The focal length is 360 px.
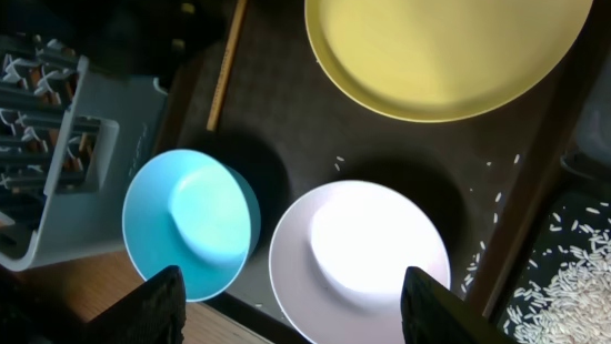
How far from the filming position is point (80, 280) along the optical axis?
373 mm

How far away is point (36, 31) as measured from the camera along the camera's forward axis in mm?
154

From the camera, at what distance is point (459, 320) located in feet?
0.223

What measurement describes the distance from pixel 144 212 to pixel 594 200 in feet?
1.110

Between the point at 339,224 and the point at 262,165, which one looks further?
the point at 262,165

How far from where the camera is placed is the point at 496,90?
251 millimetres

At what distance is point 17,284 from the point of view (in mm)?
397

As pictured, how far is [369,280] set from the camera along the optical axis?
272mm

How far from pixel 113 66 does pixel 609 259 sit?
0.317m

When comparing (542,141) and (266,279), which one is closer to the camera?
(542,141)

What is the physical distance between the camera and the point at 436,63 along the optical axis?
26.6 centimetres

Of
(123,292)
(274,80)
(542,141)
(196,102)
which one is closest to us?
(542,141)

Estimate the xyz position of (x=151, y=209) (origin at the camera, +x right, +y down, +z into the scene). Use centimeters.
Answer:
(-13.8, 3.3, 31.7)

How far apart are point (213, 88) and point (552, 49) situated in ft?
0.838

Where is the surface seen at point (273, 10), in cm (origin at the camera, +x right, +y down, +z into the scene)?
(-2.7, -13.8, 30.3)

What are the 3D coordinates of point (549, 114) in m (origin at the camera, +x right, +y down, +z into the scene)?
(0.164, -0.039, 0.248)

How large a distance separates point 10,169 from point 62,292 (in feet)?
0.480

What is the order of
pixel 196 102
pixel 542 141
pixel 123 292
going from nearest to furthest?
1. pixel 542 141
2. pixel 196 102
3. pixel 123 292

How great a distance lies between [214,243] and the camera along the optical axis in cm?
32.1

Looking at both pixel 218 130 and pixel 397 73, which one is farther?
pixel 218 130

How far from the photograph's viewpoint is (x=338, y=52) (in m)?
0.285

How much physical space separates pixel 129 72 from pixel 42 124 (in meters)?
0.236

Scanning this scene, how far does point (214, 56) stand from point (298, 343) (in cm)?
25.8
